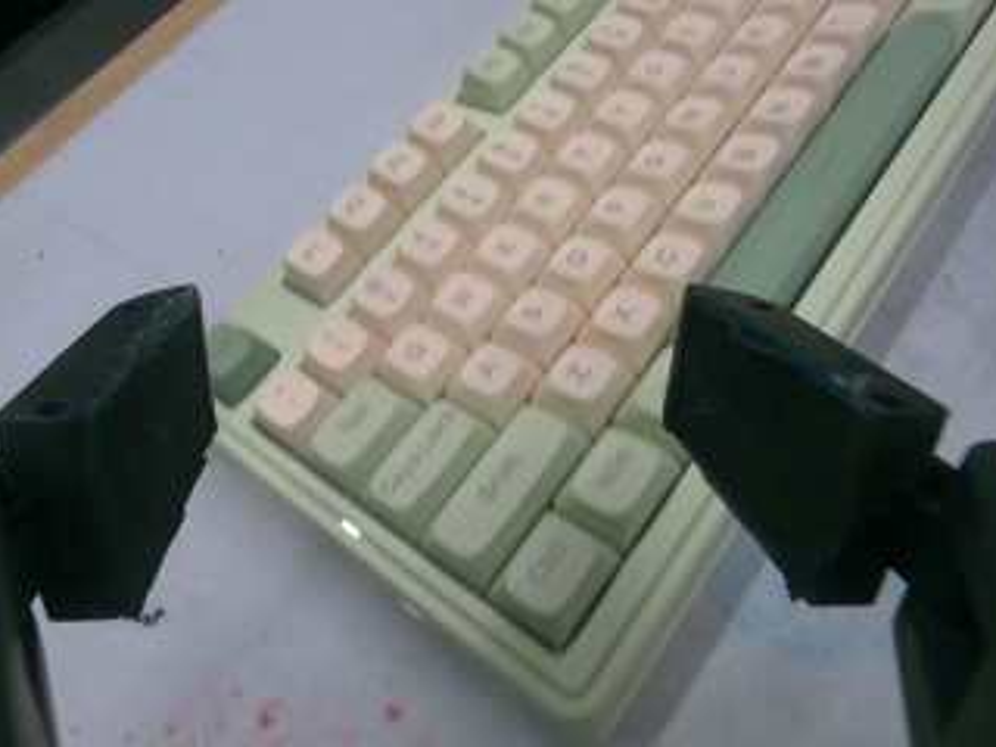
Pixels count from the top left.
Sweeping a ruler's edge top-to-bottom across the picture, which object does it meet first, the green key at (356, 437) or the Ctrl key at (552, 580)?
The green key.
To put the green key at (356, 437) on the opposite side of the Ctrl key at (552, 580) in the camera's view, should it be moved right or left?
Right.
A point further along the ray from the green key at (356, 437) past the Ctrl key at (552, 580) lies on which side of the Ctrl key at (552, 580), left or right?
Right.
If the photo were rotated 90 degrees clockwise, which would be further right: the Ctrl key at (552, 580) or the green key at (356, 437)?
The green key.
